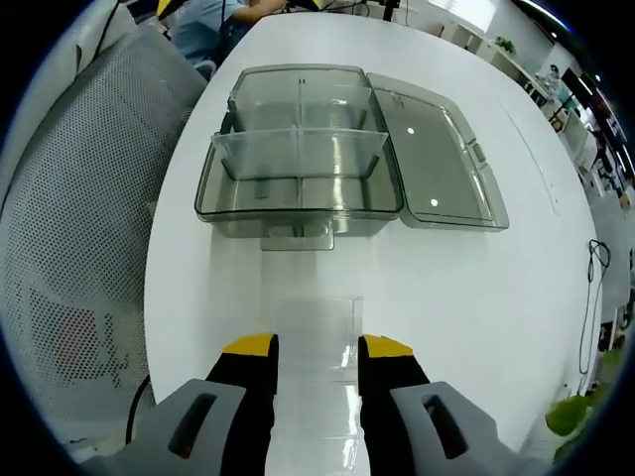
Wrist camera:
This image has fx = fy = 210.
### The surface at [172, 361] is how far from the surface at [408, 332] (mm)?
approx. 180 millimeters

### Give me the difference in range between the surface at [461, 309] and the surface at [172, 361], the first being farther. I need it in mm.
approx. 20 millimeters

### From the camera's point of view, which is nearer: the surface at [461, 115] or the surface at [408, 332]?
the surface at [408, 332]

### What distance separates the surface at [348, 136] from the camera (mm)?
approx. 116 millimeters

